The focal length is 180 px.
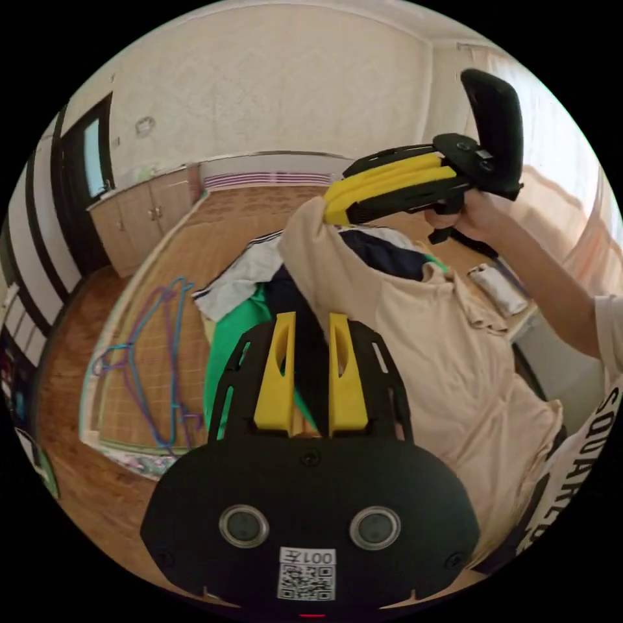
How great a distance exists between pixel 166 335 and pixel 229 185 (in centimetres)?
185.2

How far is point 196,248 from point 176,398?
2.106 feet

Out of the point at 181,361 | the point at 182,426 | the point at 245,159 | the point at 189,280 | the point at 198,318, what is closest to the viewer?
the point at 182,426

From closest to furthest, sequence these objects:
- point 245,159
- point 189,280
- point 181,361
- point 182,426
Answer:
1. point 182,426
2. point 181,361
3. point 189,280
4. point 245,159

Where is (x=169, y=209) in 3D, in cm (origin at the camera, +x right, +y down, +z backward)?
(-128.4, -93.8, -113.3)

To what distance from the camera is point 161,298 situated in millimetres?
442

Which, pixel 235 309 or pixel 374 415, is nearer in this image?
pixel 374 415

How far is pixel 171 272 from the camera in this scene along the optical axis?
532 millimetres

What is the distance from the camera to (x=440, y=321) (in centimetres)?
35.9

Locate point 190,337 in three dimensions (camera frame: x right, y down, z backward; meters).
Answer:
(-0.295, 0.052, -0.370)

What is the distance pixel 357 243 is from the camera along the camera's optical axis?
59.7 centimetres

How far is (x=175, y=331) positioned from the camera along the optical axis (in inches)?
14.77

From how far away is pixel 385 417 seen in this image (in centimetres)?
6.2

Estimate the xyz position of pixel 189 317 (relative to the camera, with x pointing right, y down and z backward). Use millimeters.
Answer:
(-329, 5, -410)

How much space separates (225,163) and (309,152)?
88.3cm

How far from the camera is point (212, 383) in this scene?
0.259m

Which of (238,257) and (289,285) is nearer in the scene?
(289,285)

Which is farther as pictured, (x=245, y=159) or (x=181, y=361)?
(x=245, y=159)

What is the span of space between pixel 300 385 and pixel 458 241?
1.624m

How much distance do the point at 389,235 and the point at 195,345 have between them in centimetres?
75.0

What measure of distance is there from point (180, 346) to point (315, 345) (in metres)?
0.323

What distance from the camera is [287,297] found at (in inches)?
13.71

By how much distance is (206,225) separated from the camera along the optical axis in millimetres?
844
